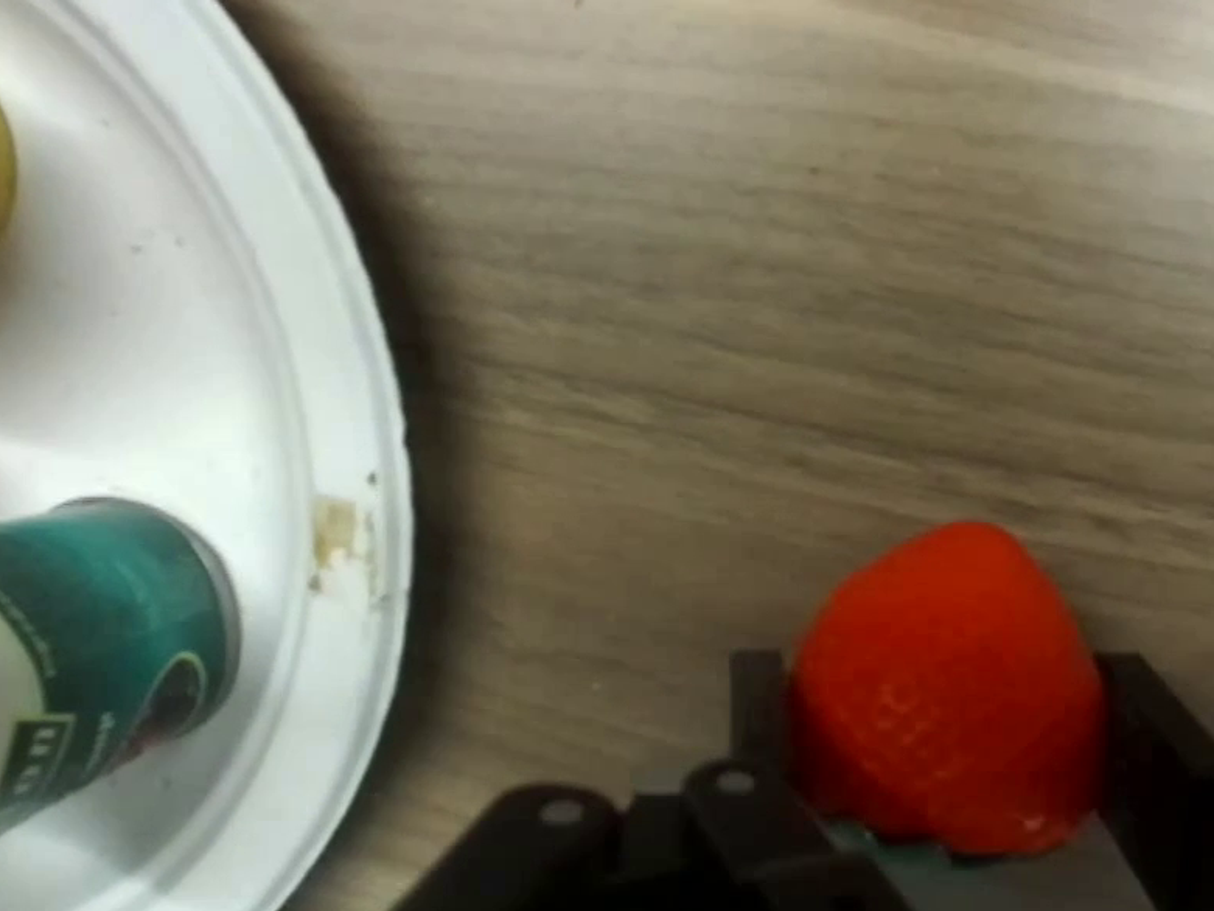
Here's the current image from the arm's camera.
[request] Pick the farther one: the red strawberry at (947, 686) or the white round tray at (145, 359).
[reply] The white round tray.
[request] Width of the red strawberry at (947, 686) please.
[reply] 1.6 inches.
